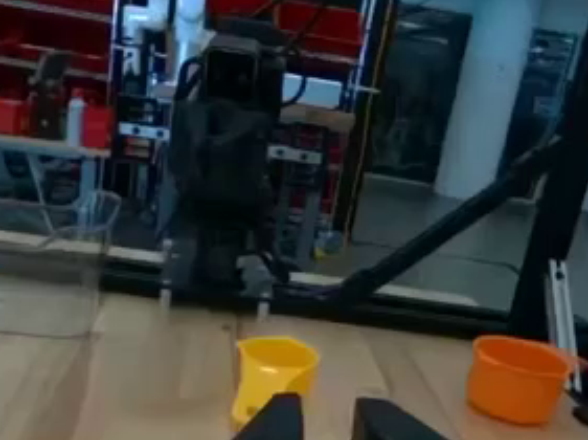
If this photo were rotated 180 degrees, would the yellow cup at [279, 361] end up to the right or left of the orange cup at [519, 367]? right
If I tell you to grab whichever is farther left in the image, which do you take, the yellow cup at [279, 361] or the orange cup at [519, 367]? the yellow cup
